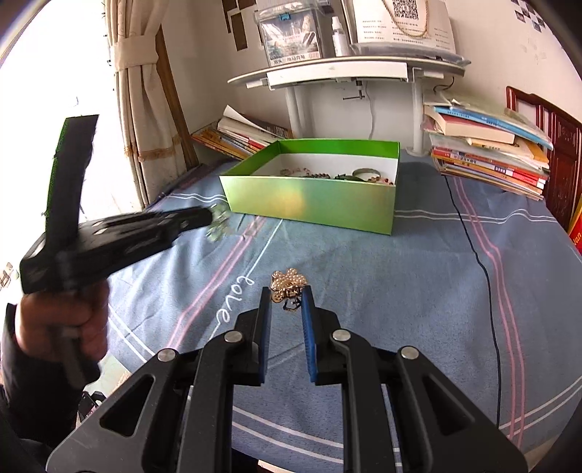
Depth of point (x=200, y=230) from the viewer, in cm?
Depth: 37.0 centimetres.

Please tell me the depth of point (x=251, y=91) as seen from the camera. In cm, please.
61.8 centimetres from the camera.

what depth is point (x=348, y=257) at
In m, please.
Depth: 0.264 metres.

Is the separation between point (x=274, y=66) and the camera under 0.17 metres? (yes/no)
No

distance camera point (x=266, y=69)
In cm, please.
The depth is 32.8 centimetres.

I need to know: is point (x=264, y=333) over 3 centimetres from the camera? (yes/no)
Yes

